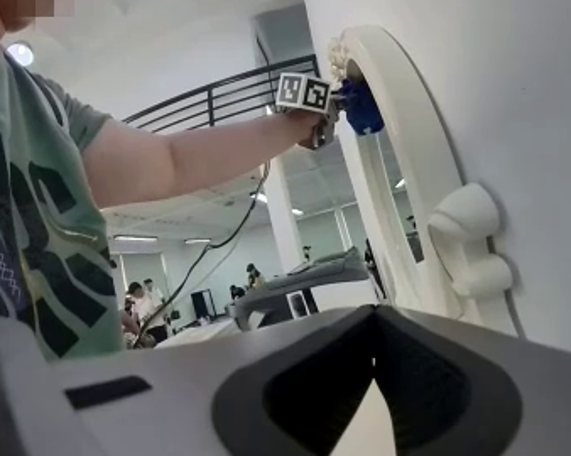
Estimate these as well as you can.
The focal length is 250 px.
Can you tell me whether the spot at (505, 93) or the spot at (274, 44) is closer to the camera?
=> The spot at (505, 93).
nearer the camera? the spot at (271, 51) or the spot at (418, 59)
=> The spot at (418, 59).
How much distance separates the camera from the spot at (499, 73) in mm?
=> 104 mm.
Say the depth of the spot at (509, 227). Give it in mm.
=> 150 mm.
Can you tell if the spot at (443, 102) is more than 100 mm away from the camera?
=> Yep.
